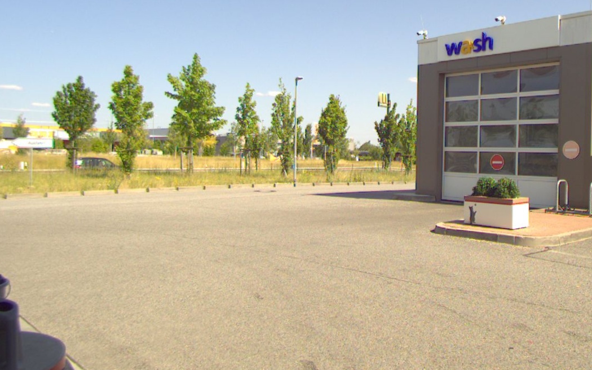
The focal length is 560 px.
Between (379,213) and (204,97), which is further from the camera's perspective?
(204,97)

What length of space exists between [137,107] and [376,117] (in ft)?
78.8

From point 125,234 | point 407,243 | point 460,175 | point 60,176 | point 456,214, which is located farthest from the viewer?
point 60,176

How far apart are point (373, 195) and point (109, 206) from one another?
274 inches

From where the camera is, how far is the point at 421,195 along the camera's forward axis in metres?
15.5

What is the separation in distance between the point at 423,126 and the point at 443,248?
8510mm

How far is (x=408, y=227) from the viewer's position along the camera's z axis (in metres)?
9.97

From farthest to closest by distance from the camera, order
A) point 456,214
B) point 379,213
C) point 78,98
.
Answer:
point 78,98
point 379,213
point 456,214

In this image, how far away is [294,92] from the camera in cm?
2778

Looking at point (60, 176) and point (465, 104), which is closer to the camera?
point (465, 104)

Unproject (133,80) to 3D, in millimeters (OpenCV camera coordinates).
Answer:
(-7572, -4763, 26764)

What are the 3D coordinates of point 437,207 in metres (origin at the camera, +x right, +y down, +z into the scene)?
(3.33, 0.50, 12.81)

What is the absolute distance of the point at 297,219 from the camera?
10.9m

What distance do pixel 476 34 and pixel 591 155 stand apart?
14.0 ft

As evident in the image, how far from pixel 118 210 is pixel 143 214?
125 centimetres

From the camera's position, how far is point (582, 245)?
25.9ft

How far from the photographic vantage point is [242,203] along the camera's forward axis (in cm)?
1418

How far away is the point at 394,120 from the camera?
4585 centimetres

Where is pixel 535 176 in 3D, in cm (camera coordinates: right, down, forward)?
(595, -19, 1331)

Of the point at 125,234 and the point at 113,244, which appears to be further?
the point at 125,234

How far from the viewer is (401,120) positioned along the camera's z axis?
40819 millimetres

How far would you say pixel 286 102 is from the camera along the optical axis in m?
31.8

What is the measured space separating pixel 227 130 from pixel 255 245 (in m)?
71.0
